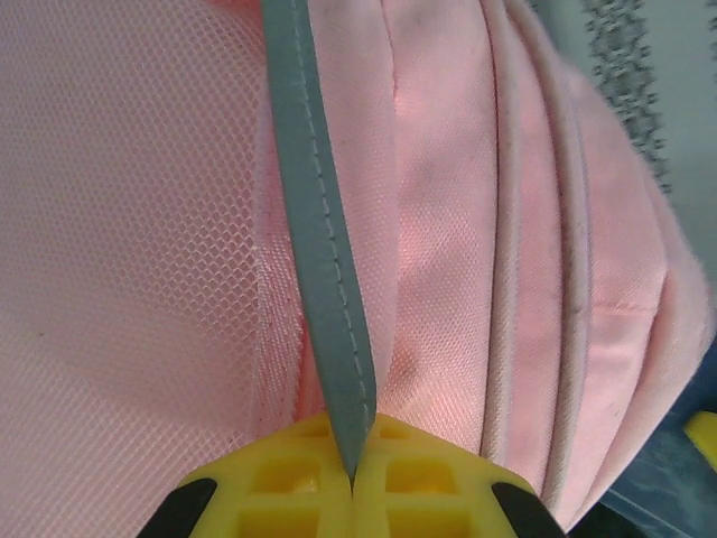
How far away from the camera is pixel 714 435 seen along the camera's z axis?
243mm

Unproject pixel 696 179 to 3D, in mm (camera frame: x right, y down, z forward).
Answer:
(437, -118, 552)

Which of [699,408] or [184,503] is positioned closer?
[184,503]

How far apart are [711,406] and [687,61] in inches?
18.67

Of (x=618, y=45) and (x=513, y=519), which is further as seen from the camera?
(x=618, y=45)

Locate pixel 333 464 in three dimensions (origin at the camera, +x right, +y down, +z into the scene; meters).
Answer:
(-0.003, 0.030, 0.068)

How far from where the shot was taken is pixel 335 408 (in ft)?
0.236

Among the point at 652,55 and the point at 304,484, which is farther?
the point at 652,55

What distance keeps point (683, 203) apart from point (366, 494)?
2.224 feet

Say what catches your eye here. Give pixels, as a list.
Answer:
- student bag (448, 225)
- grey strip (318, 225)

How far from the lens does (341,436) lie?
7.1 centimetres

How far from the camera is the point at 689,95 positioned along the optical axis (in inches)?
21.05

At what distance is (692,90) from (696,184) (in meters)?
0.114

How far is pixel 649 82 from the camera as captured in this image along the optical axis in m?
0.564

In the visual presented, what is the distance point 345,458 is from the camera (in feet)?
0.237

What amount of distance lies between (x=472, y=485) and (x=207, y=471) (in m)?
0.040

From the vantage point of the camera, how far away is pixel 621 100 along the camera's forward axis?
59.6cm

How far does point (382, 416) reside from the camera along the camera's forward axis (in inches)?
3.47
